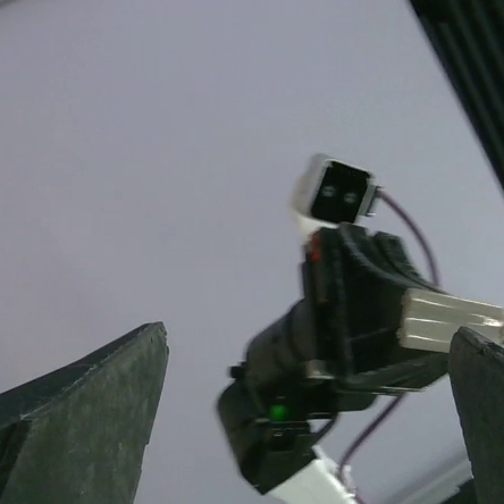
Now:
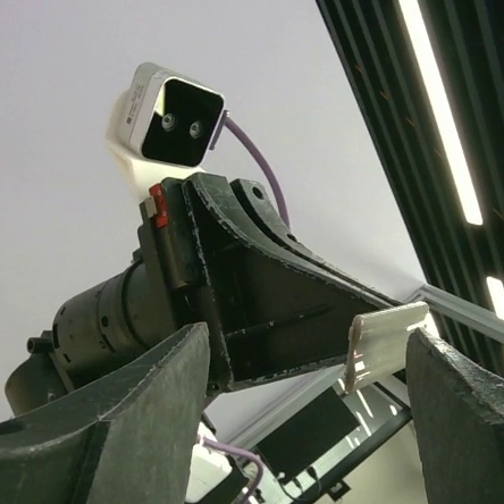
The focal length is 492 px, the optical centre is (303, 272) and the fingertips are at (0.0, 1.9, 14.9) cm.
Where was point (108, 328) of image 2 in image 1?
[278, 349]
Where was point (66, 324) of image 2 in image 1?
[253, 351]
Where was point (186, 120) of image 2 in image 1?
[343, 191]
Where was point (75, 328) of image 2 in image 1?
[258, 353]
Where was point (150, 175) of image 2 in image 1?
[313, 228]
